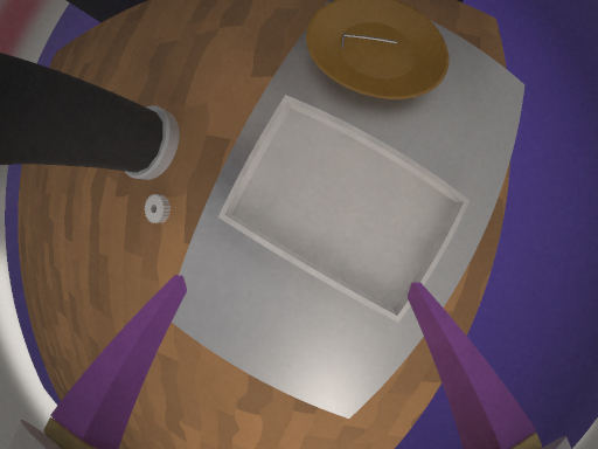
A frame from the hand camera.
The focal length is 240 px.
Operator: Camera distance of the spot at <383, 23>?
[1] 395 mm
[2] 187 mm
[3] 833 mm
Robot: 2
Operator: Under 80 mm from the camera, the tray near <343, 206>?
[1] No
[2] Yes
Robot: 1
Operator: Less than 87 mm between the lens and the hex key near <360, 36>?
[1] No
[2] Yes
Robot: 1
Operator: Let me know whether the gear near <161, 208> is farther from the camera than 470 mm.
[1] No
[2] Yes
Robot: 1
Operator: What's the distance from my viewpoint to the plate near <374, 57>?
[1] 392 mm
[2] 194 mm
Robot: 2
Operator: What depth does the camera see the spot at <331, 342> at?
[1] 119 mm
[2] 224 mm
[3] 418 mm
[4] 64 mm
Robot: 2
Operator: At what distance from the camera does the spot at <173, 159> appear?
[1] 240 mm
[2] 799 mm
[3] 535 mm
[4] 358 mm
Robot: 1
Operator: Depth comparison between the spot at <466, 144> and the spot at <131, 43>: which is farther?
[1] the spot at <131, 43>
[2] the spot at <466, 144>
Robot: 1
